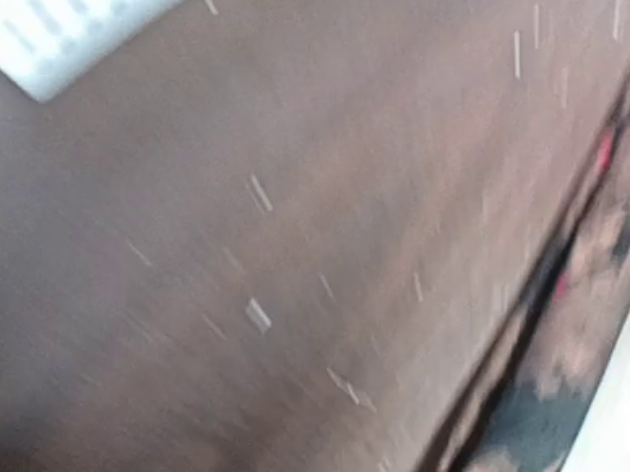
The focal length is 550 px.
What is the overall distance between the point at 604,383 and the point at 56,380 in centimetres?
21.5

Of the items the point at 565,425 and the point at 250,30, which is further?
the point at 250,30

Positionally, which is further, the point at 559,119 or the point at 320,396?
the point at 559,119

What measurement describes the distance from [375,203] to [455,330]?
57mm

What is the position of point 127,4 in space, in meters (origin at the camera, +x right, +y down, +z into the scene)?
(-0.091, -0.112, 0.239)

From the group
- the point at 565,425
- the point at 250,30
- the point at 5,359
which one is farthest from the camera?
the point at 250,30

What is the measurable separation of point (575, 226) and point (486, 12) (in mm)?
108

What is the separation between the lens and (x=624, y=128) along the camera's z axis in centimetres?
21.1

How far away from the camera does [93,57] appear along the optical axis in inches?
9.46

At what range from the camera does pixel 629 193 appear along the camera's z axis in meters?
0.202

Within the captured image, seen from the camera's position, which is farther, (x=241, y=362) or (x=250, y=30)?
(x=250, y=30)

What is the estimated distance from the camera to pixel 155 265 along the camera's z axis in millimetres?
208

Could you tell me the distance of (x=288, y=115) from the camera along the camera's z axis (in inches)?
8.75

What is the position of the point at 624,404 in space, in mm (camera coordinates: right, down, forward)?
(118, 64, 179)

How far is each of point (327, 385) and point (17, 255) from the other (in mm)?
144

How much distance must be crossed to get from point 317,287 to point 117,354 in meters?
0.082

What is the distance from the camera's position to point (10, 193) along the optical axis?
8.79 inches

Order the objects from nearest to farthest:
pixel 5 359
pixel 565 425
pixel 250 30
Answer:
pixel 565 425 → pixel 5 359 → pixel 250 30

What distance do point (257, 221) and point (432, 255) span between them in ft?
0.223

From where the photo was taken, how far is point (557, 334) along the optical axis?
189 millimetres

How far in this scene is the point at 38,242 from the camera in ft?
0.706

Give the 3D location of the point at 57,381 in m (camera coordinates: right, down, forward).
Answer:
(-0.104, 0.057, 0.198)

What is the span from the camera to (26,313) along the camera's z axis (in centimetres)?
20.7
